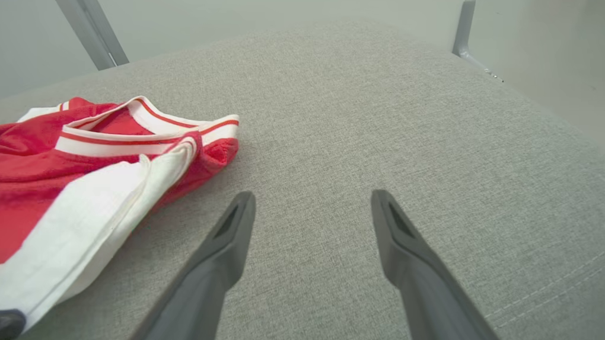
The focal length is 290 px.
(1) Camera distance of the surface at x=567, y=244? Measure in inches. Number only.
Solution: 6.5
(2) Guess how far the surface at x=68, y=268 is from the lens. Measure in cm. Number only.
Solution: 13.6
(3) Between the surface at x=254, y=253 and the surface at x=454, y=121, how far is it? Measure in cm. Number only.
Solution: 18.9
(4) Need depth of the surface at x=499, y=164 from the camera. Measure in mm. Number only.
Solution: 206
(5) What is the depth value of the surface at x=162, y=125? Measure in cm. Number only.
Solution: 24.2
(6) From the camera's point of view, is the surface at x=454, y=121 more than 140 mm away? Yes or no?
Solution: yes
